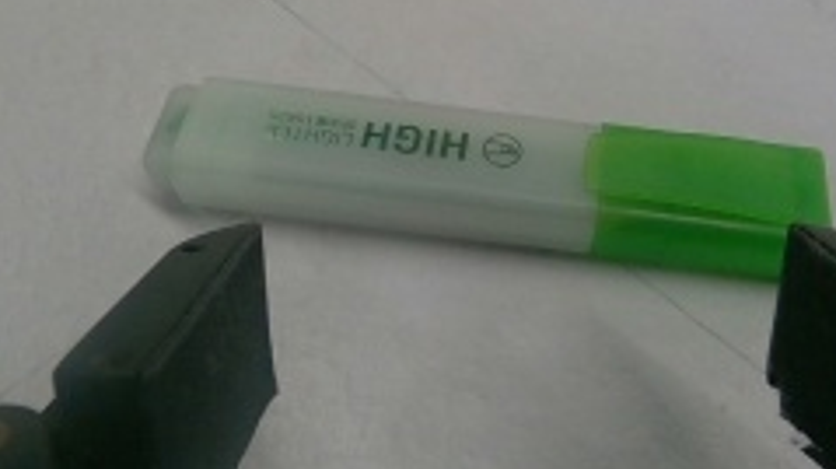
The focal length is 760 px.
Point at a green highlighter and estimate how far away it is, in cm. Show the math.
Pixel: (484, 180)
Opposite edges: (153, 139), (831, 218)
Size in pixels = sqrt((831 - 153)^2 + (218 - 139)^2) = 683 px
Real size: about 12.1 cm
Depth = focal length * real size / size in pixels = 760 * 12.1 / 683 = 13.5 cm
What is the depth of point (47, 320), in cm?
13.4
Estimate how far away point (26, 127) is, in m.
0.156
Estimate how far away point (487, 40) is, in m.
0.168
